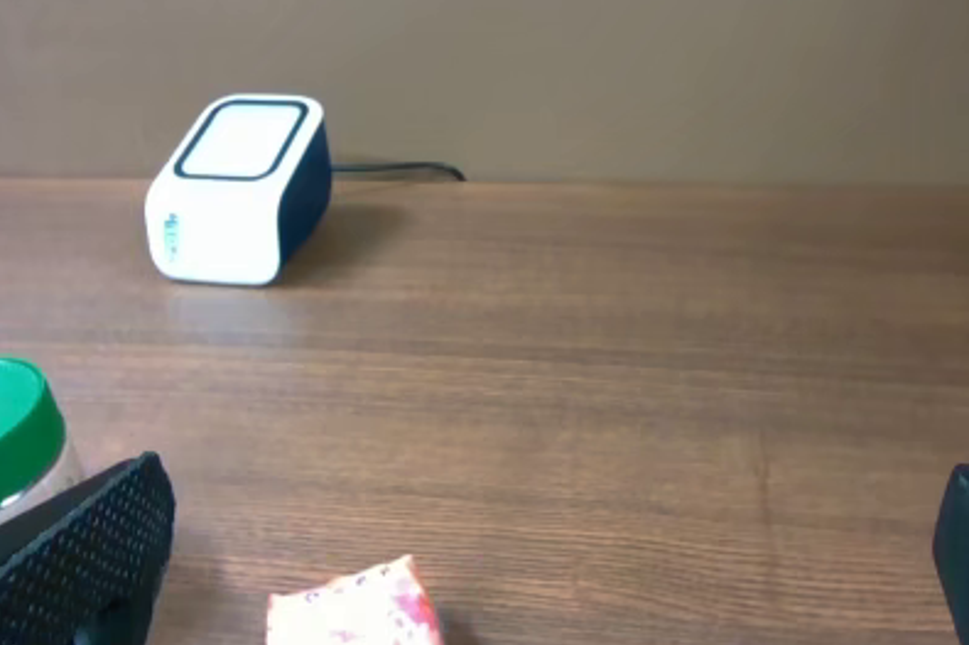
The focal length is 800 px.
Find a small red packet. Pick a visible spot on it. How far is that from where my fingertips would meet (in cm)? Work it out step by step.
Where the fingertips would meet: pixel (553, 500), depth ~ 9.5 cm
Small red packet: pixel (369, 614), depth ~ 25.5 cm
Ahead = object depth - fingertip depth = 25.5 - 9.5 = 16.0 cm
Right of the fingertips ~ -5.9 cm
Down from the fingertips ~ 9.6 cm
Straight-line distance = sqrt(ahead**2 + right**2 + down**2) = sqrt(16.0**2 + (-5.9)**2 + 9.6**2) = 19.6 cm
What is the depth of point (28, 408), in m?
0.268
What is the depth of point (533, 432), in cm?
37.6
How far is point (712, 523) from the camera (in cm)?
32.5
